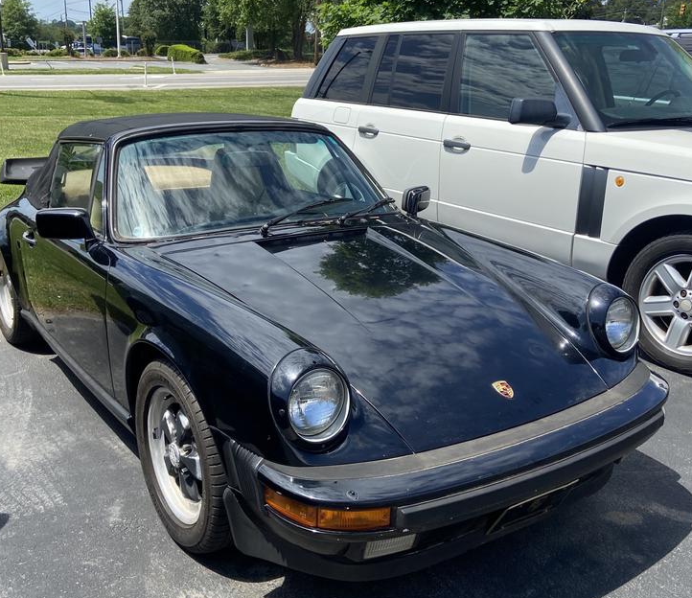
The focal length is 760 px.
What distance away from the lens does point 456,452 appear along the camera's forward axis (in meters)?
2.32

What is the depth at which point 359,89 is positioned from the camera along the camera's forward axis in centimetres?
637

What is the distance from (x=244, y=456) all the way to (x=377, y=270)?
113 centimetres

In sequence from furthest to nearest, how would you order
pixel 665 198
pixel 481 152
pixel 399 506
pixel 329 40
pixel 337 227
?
pixel 329 40 > pixel 481 152 > pixel 665 198 > pixel 337 227 > pixel 399 506

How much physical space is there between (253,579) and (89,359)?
4.61 ft

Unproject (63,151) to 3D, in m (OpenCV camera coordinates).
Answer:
(-1.56, -0.82, 4.24)

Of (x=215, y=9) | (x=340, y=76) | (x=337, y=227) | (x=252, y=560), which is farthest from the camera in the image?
(x=215, y=9)

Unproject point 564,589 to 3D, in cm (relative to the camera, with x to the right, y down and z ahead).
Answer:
(75, 100, 261)

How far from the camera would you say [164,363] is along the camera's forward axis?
276 centimetres

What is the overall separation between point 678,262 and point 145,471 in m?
3.18

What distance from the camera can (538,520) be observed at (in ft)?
8.55

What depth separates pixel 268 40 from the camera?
65960mm

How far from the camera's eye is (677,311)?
4461 mm

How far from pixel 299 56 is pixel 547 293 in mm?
62577

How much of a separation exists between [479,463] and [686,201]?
271 centimetres

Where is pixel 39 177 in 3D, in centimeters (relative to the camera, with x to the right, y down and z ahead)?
(-182, -72, 455)

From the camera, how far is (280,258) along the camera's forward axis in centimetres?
319

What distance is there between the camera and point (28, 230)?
4.19 m

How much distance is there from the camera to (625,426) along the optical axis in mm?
2621

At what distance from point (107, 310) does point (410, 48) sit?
12.3ft

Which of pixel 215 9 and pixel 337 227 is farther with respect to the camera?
pixel 215 9

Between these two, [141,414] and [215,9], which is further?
[215,9]

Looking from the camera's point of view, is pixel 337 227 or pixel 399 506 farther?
pixel 337 227
